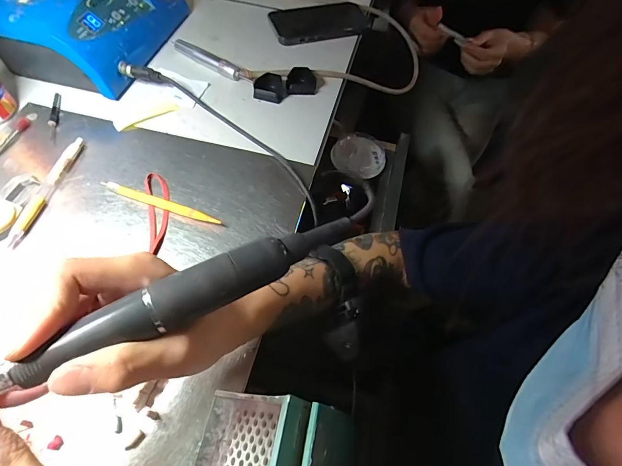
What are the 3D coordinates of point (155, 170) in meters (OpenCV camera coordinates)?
(-0.169, -0.068, 0.388)

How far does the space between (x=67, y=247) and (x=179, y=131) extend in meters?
0.18

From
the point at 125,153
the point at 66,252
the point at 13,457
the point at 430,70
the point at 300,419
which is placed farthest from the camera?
the point at 430,70

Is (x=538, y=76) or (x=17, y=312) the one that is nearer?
(x=17, y=312)

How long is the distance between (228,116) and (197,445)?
0.36 metres

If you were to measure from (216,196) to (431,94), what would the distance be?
71.3 cm

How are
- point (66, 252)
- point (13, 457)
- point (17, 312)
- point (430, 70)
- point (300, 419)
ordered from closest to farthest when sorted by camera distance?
point (13, 457)
point (300, 419)
point (17, 312)
point (66, 252)
point (430, 70)

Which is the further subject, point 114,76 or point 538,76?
point 538,76

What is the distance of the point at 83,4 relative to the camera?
425 mm

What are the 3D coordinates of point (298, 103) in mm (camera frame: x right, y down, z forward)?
(-17, -174, 478)

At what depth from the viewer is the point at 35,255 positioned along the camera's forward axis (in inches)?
12.93

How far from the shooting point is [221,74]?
484mm

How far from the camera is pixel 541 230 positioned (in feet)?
0.95

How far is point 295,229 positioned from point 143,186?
0.17 meters

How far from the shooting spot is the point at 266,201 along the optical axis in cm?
37.9

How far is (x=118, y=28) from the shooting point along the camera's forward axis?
1.471 feet

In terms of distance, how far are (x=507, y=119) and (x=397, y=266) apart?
0.80 m

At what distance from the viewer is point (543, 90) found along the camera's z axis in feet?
2.91

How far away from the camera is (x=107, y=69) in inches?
17.09

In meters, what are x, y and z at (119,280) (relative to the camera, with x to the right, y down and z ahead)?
(-0.098, 0.024, 0.182)

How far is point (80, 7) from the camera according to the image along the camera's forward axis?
0.42 meters

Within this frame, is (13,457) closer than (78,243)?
Yes

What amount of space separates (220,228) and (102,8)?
1.104 ft
